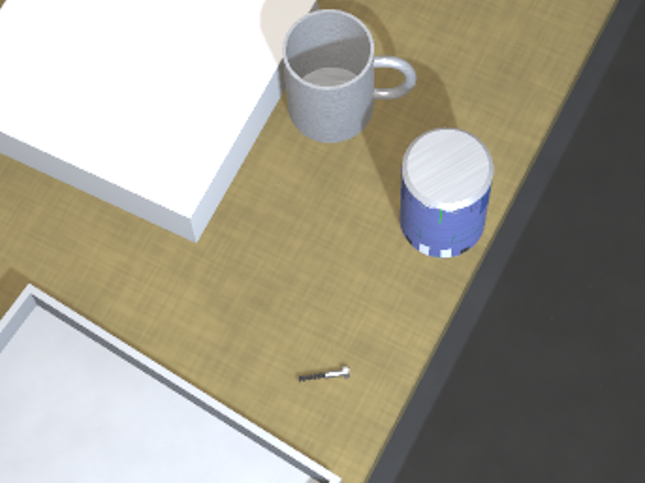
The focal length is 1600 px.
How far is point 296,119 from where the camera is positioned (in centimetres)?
142.2

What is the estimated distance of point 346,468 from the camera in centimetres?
131.6

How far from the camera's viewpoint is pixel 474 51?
57.66 inches

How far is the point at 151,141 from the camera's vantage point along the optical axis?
1.38m

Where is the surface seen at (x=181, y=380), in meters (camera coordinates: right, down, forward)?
(-0.116, 0.115, 1.316)

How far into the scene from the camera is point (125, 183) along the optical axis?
136.1 cm

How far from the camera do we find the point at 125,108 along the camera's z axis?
138.9 centimetres

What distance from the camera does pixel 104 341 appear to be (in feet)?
4.39

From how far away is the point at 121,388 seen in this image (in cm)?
134.5

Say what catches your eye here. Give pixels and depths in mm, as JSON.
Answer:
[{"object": "box", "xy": [130, 66], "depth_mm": 1405}, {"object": "mug", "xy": [335, 61], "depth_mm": 1447}]
